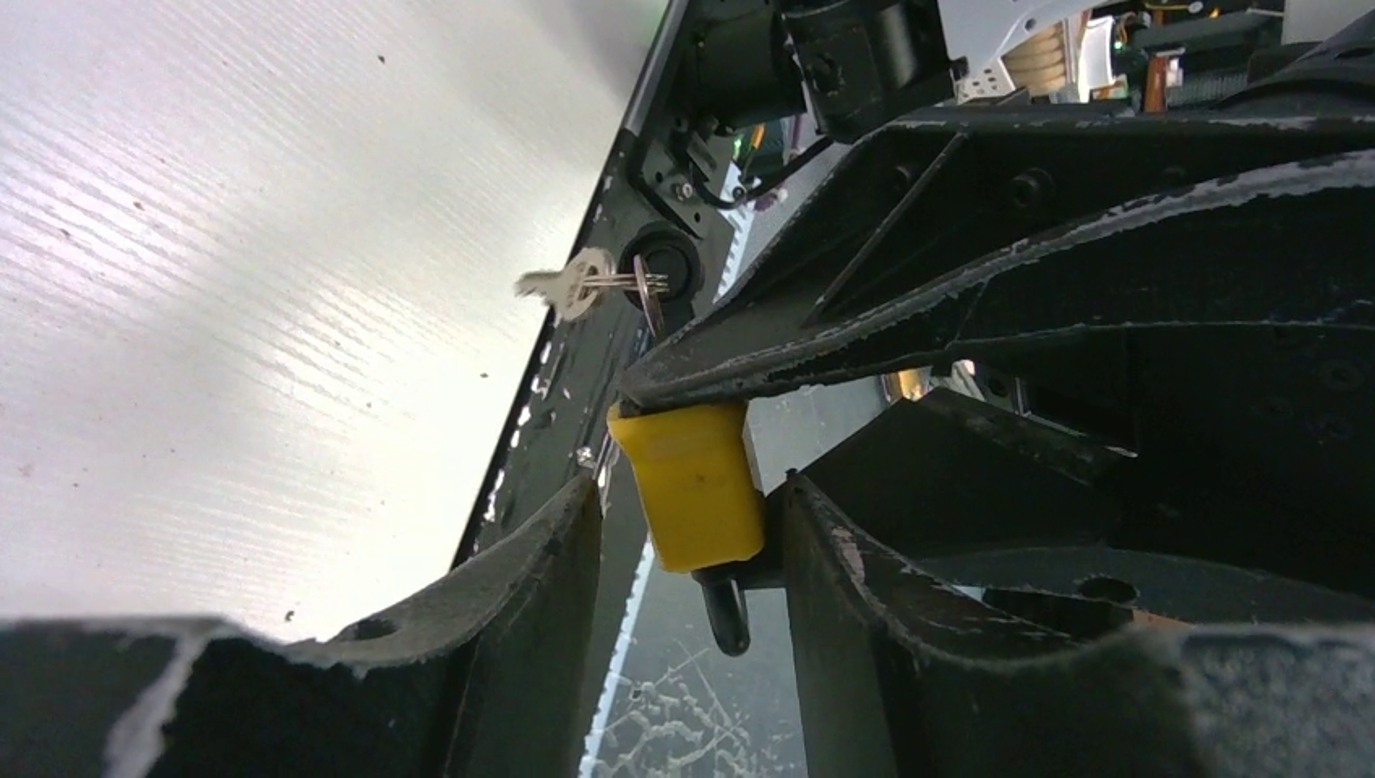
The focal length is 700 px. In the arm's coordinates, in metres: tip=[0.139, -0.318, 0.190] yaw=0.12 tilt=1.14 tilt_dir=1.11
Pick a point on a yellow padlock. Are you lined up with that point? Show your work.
Yellow padlock: pixel (680, 444)
Spot straight below the gripper: (689, 478)
Gap right in the picture ≈ -0.014 m
Gap up in the picture ≈ 0.009 m
Picture right, in the arm's axes = (cos(yaw), sin(yaw)) = (cos(0.12), sin(0.12)) = (0.993, 0.120)
Picture up, in the arm's axes = (-sin(yaw), cos(yaw)) = (-0.120, 0.993)
Move = gap right × picture right + gap up × picture up = -0.014 × (0.993, 0.120) + 0.009 × (-0.120, 0.993) = (-0.015, 0.007) m
New position = tip + move = (0.139, -0.318) + (-0.015, 0.007) = (0.124, -0.311) m
Distance to move = √((-0.015)² + 0.007²) = 0.017 m
Lined up (within 0.02 m)? 0.017 < 0.02, so yes
